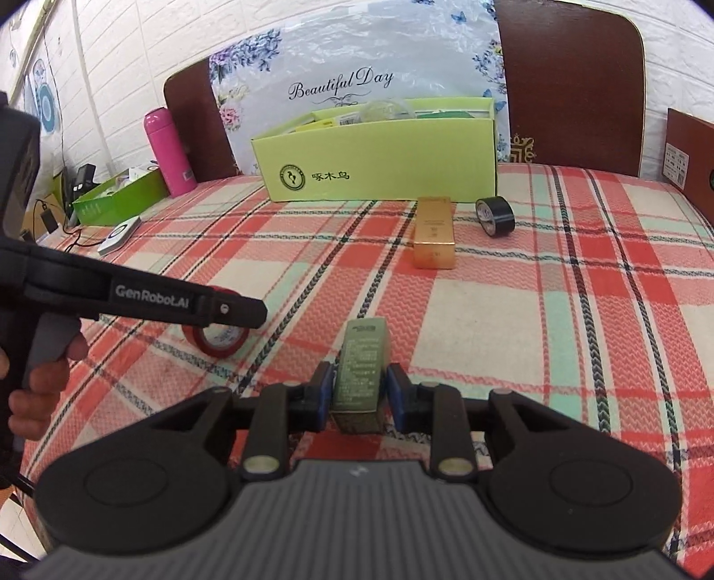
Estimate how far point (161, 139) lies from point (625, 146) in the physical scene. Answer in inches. 31.6 in
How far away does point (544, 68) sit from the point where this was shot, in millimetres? 310 mm
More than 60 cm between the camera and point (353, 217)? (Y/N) N
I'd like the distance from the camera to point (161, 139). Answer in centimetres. 53.3 cm
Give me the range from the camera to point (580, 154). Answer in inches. 14.1 in
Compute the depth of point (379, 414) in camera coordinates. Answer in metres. 0.121 m
